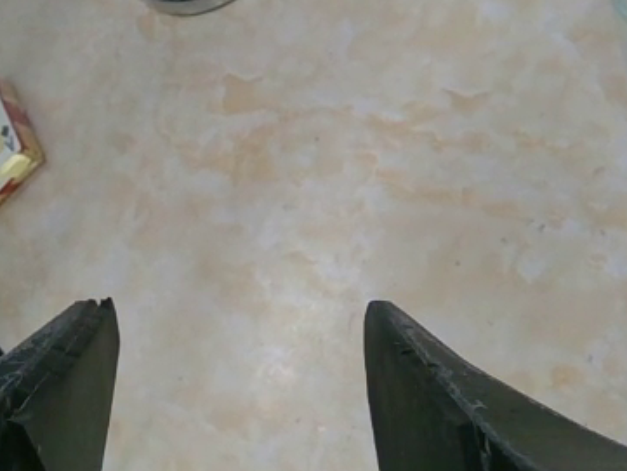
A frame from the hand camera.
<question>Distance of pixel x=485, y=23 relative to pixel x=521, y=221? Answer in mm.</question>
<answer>A straight line from pixel x=521, y=221 to pixel x=485, y=23 would be 119 mm long.</answer>
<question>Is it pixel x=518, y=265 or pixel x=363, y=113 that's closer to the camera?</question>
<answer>When pixel x=518, y=265 and pixel x=363, y=113 are compared by distance to the camera, the closer is pixel x=518, y=265.</answer>
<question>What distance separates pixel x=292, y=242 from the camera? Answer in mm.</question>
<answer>The camera depth at pixel x=292, y=242 is 444 mm.</answer>
